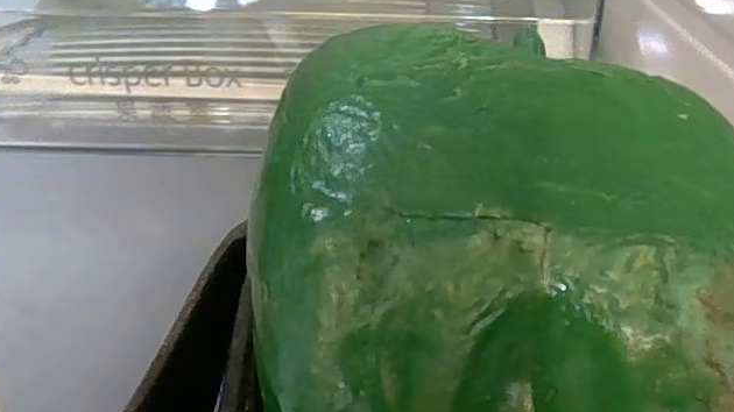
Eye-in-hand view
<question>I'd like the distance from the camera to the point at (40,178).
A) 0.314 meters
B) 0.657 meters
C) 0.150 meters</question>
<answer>B) 0.657 meters</answer>
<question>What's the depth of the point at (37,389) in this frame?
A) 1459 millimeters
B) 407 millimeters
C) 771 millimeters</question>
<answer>C) 771 millimeters</answer>
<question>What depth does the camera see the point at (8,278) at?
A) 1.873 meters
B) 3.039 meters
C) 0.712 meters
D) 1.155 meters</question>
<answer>C) 0.712 meters</answer>
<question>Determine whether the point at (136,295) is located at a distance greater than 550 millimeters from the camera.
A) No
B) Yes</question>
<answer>B) Yes</answer>
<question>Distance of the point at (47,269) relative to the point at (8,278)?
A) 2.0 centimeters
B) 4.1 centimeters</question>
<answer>B) 4.1 centimeters</answer>
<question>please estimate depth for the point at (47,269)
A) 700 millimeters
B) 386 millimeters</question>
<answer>A) 700 millimeters</answer>
